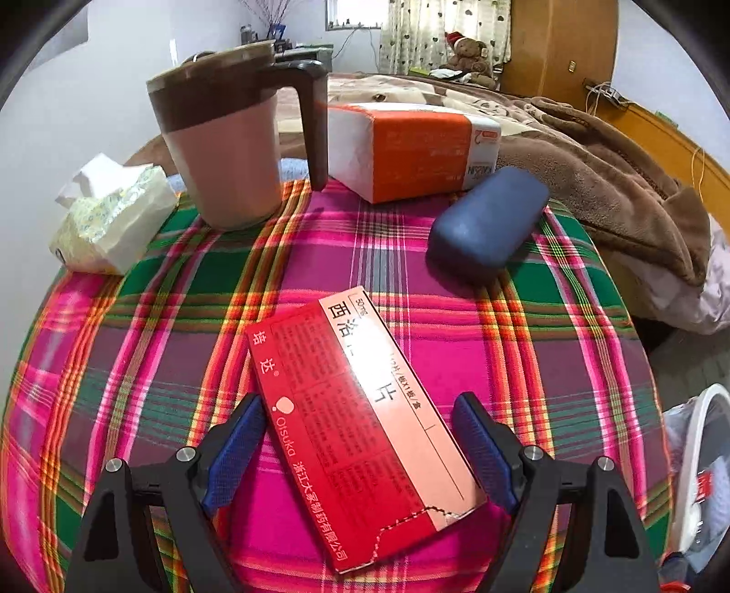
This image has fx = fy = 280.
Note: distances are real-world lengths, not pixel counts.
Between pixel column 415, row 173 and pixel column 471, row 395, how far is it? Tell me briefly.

Roughly 15.4cm.

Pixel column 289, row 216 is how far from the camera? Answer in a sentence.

I'd say 19.3cm.

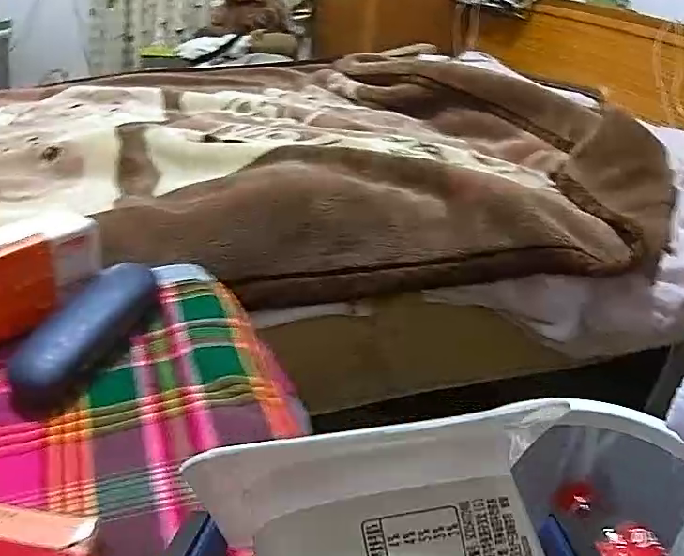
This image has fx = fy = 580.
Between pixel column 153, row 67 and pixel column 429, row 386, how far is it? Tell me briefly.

Roughly 208.8cm.

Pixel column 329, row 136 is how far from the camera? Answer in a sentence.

I'd say 110.0cm.

